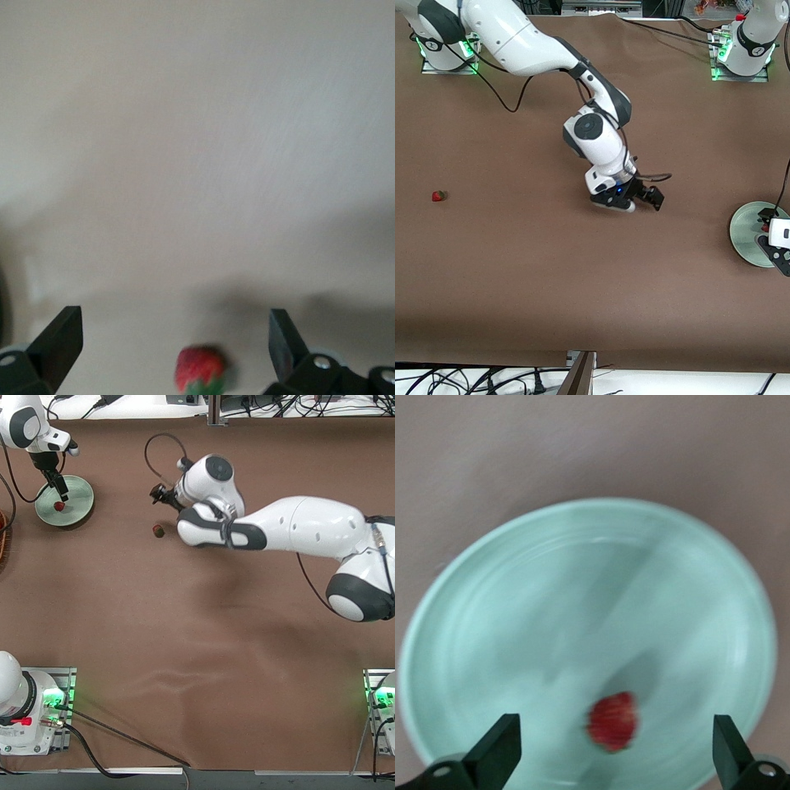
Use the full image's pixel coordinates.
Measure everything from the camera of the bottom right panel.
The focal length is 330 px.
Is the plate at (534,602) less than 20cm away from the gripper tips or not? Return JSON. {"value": true}
